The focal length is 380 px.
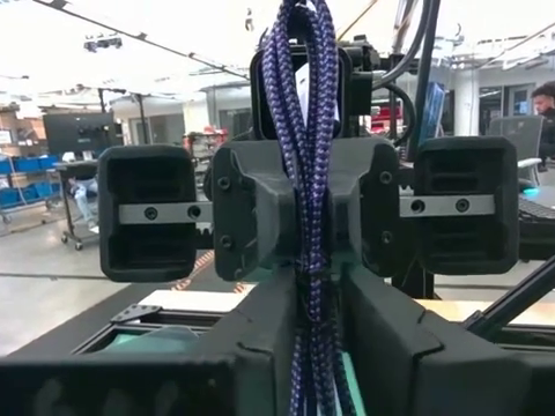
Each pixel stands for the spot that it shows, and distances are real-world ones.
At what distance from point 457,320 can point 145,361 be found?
0.583m

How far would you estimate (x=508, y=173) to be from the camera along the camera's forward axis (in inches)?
6.49

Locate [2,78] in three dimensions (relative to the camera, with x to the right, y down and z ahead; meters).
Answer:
(-3.595, -1.704, 4.941)

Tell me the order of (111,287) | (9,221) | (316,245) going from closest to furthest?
(316,245) → (111,287) → (9,221)

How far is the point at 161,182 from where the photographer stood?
0.181 meters

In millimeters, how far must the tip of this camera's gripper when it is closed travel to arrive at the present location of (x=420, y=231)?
87

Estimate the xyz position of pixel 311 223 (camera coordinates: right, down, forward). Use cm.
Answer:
(0.9, 0.4, 10.0)

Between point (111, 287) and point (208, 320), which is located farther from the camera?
point (111, 287)

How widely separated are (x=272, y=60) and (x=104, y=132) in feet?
14.828

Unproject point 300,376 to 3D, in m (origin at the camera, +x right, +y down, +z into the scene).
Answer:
(0.006, 0.043, 0.095)

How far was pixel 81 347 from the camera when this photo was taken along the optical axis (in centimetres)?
53.6

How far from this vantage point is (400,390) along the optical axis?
6.2 cm

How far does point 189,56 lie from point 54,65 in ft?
5.894

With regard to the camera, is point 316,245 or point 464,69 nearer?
point 316,245

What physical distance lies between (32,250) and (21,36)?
272.1cm

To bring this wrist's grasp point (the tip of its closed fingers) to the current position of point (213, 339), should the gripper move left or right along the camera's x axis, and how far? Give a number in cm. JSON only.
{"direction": "left", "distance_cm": 2.3}

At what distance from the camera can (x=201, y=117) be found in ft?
17.190

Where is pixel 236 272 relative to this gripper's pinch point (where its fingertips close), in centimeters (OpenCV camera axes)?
(-2.9, 0.6, 4.2)

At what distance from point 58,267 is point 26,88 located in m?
2.923

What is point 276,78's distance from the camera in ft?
0.355

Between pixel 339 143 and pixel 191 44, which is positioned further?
pixel 191 44

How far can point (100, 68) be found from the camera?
16.597 ft

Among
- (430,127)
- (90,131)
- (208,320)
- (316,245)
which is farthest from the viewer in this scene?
(90,131)

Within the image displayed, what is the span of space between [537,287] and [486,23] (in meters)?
5.169

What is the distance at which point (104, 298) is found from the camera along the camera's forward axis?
9.246 ft

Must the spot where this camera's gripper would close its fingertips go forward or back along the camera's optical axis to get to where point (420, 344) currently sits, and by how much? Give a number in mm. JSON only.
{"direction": "back", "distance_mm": 49}

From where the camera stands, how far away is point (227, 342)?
0.060 m
